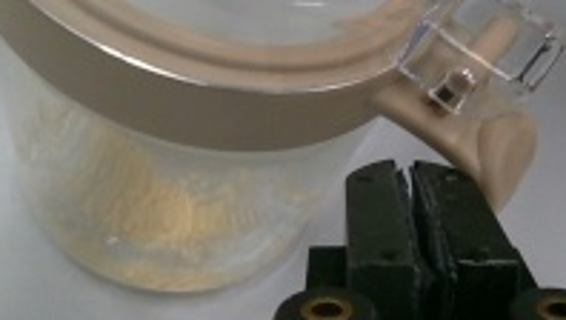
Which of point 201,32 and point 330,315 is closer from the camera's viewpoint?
point 330,315

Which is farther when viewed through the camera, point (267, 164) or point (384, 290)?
point (267, 164)

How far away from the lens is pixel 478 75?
9.8 cm

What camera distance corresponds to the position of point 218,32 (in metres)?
0.096

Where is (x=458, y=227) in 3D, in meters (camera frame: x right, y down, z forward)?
(0.024, 0.009, 0.081)

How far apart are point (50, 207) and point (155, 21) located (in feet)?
0.269

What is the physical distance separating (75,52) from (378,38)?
4.5cm

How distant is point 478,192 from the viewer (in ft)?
0.290

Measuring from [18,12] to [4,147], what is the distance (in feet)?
0.277

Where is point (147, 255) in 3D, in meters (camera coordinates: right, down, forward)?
(-0.032, 0.023, 0.153)

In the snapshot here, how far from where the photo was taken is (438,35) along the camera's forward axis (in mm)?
98

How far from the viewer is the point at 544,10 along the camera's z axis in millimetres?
259

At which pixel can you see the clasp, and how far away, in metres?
(481, 47), 0.098 metres

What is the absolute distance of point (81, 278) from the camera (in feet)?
0.520

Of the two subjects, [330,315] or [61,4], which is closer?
[330,315]

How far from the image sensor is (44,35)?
0.311 ft

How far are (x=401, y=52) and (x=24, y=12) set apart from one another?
2.21 inches

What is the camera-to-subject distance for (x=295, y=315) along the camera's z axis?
2.79 inches
